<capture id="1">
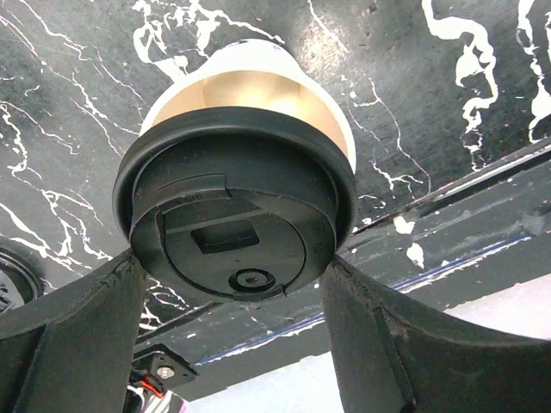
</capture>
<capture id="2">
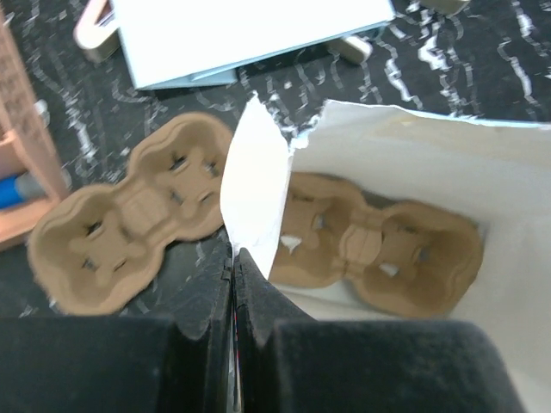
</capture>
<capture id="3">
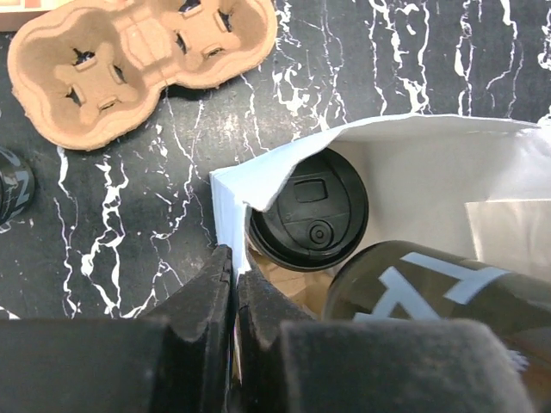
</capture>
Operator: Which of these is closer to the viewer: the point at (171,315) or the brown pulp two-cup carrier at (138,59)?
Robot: point at (171,315)
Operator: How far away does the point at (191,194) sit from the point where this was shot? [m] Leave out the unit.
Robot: 0.357
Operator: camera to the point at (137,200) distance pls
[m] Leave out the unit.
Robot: 0.345
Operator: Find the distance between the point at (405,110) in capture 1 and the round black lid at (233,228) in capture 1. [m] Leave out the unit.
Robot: 0.180
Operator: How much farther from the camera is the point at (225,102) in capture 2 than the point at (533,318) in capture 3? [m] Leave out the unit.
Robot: 0.291
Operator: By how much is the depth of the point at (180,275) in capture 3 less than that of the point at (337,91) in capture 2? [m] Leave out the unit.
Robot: 0.058
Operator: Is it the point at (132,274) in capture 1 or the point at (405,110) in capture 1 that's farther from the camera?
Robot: point at (405,110) in capture 1
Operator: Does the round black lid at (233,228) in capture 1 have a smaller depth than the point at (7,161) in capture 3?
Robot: Yes
